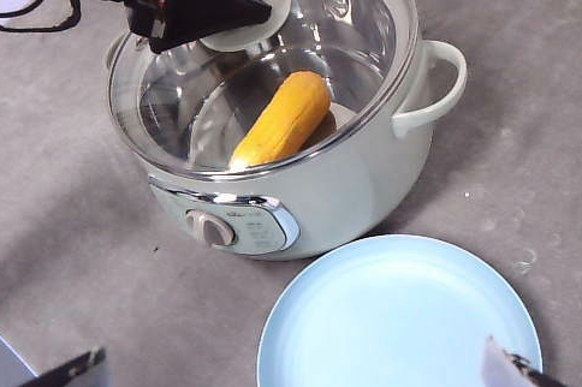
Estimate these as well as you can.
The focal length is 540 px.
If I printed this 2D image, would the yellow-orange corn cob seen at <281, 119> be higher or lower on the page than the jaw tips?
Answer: higher
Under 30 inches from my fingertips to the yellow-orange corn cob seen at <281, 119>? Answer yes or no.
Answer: yes
